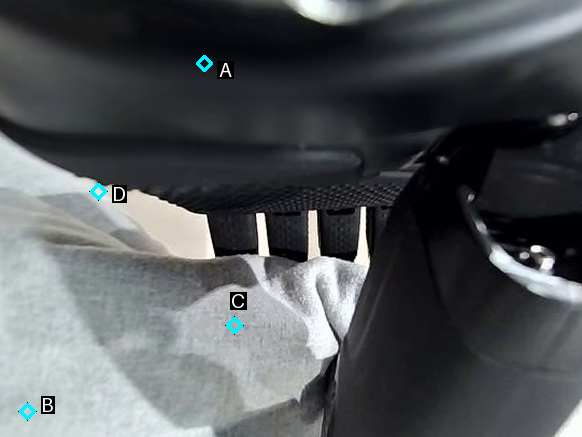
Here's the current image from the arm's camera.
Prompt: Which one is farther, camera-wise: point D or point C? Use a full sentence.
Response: Of point D and point C, the one farther from the camera is point D.

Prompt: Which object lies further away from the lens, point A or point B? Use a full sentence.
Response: Between point A and point B, the more distant from the lens is point B.

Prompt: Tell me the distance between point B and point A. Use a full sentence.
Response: The vector from point B to point A has a length of 3.9 in.

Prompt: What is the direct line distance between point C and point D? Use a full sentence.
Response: The distance of point C from point D is about 4.8 in.

